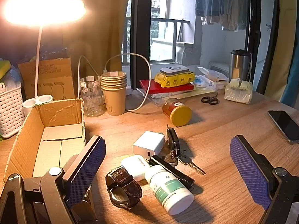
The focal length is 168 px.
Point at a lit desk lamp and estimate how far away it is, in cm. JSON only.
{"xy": [43, 9], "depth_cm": 21.2}
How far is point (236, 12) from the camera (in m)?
1.437
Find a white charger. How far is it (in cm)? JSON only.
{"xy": [148, 144], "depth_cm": 30.1}
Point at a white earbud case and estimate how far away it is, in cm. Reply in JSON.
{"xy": [135, 165], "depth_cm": 25.4}
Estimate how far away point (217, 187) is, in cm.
23.2
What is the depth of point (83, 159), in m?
0.080
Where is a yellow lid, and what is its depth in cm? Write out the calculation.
Pixel: (177, 111)
Edges: (172, 123), (189, 107)
Size in pixels = √((189 - 172)² + (123 - 107)²) = 23 px
Actual size ≈ 5.5 cm
Distance from the camera = focal length · actual size / size in pixels = 168 · 5.5 / 23 = 40.2 cm
